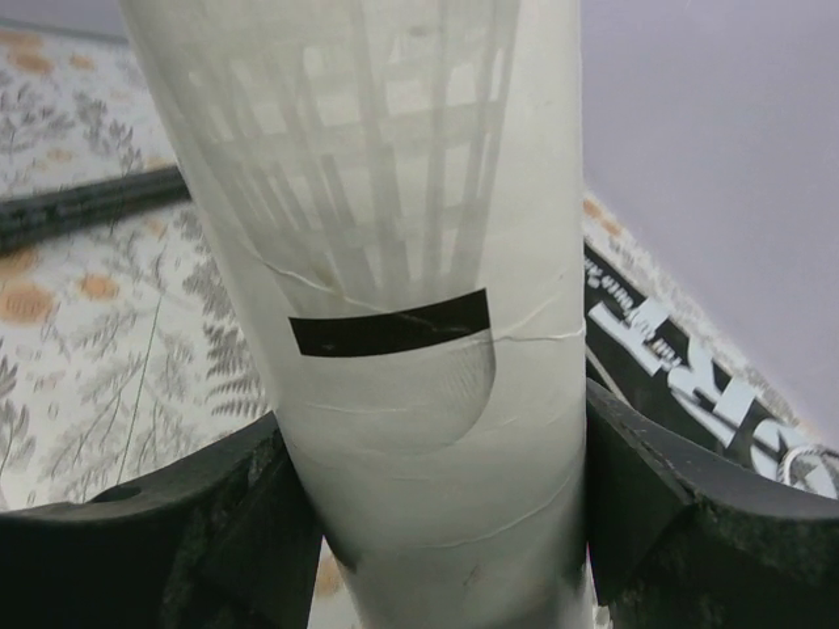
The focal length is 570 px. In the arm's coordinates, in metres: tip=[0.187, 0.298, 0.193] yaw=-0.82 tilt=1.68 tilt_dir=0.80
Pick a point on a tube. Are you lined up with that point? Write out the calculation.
Tube: at (371, 121)
Going straight down, the gripper lands at: (293, 623)
Error right in the image ≈ -0.044 m (as if seen from straight overhead; perspective puts the point's pixel right of the landing spot)
Error up in the image ≈ -0.037 m (as if seen from straight overhead; perspective puts the point's pixel above the landing spot)
Image right, in the arm's axes = (cos(yaw), sin(yaw)) = (cos(-0.82), sin(-0.82)) = (0.682, -0.731)
Image up, in the arm's axes = (-sin(yaw), cos(yaw)) = (0.731, 0.682)
Move = error right × image right + error up × image up = -0.044 × (0.682, -0.731) + (-0.037) × (0.731, 0.682) = (-0.057, 0.007) m
Target = tip + move = (0.187, 0.298) + (-0.057, 0.007) = (0.130, 0.305) m
Length of the move = √((-0.057)² + 0.007²) = 0.057 m
Lined up (within 0.02 m)? 0.057 ≥ 0.02, so no
